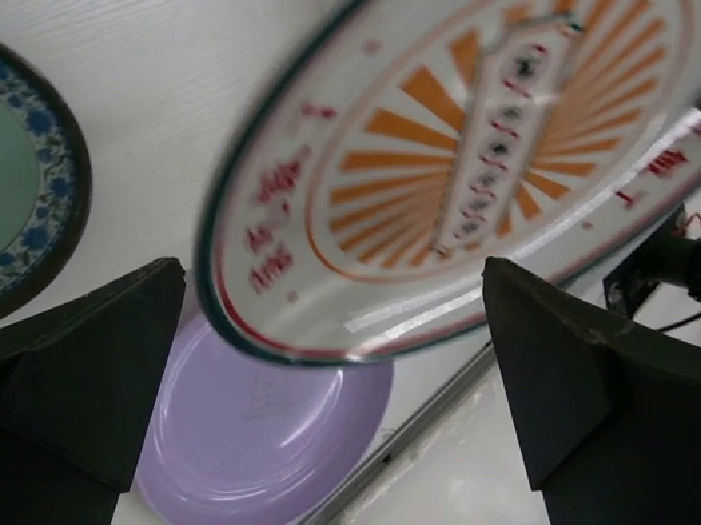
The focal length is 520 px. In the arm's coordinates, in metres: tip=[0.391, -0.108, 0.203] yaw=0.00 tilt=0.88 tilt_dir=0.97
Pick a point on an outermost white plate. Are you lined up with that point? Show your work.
Outermost white plate: at (489, 103)
Spot straight below the gripper: (329, 268)
Offset right in the picture ≈ 0.025 m
Offset up in the picture ≈ 0.046 m
Picture right, in the arm's axes = (cos(yaw), sin(yaw)) = (cos(0.00), sin(0.00)) = (1.000, 0.000)
Picture up, in the arm's axes = (-sin(yaw), cos(yaw)) = (0.000, 1.000)
Move = offset right × picture right + offset up × picture up = 0.025 × (1.000, 0.000) + 0.046 × (0.000, 1.000) = (0.025, 0.046) m
New position = tip + move = (0.391, -0.108) + (0.025, 0.046) = (0.416, -0.062) m
Length of the move = √(0.025² + 0.046²) = 0.052 m
Lined up (within 0.02 m)? 0.052 ≥ 0.02, so no
